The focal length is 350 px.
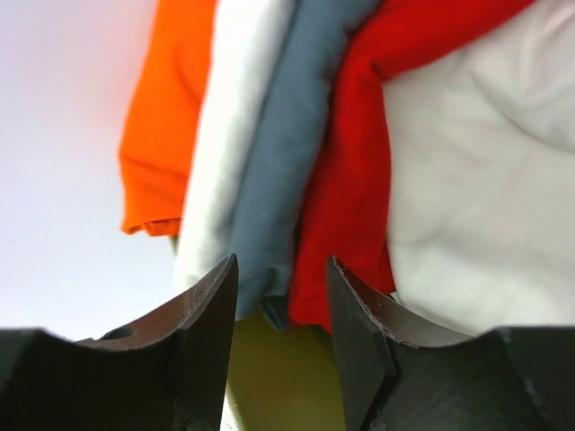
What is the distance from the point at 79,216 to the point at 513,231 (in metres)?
0.333

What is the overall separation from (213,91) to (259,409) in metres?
0.150

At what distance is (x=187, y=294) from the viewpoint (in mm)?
102

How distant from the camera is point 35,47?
0.748ft

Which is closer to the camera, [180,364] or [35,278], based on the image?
[180,364]

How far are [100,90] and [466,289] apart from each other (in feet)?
0.927

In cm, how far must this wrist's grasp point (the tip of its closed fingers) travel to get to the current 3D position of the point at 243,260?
2.8

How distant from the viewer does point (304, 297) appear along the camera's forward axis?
7.34 inches

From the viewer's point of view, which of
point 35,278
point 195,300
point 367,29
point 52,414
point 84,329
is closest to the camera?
point 52,414

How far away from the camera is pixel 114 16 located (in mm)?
237

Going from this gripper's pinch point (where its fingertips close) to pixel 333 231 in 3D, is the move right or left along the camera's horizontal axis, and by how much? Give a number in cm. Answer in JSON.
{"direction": "right", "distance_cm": 2.6}

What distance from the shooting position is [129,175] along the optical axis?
232 mm

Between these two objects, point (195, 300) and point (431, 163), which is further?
point (431, 163)

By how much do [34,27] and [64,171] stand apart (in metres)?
0.107

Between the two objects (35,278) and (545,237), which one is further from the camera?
(35,278)

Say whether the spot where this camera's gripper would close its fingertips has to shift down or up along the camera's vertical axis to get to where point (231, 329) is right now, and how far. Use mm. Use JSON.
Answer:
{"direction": "down", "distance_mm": 20}

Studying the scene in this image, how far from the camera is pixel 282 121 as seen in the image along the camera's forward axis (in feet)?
0.513

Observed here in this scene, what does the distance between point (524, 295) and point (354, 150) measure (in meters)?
0.118

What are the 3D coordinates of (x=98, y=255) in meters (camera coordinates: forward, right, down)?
(0.349, -0.187, 0.039)

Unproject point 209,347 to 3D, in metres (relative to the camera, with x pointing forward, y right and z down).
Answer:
(0.093, -0.020, 0.035)

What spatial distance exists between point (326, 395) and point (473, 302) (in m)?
0.095

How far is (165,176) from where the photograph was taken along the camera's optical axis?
0.231 metres

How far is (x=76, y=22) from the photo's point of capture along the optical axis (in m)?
0.230

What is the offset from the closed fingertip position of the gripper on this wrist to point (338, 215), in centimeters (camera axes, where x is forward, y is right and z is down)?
(2.7, 2.8, -2.1)

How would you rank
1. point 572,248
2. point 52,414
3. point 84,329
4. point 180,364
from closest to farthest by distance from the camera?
point 52,414, point 180,364, point 572,248, point 84,329

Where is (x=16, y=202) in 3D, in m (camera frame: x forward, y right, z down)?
(0.282, -0.219, -0.011)

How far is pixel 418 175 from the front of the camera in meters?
0.199
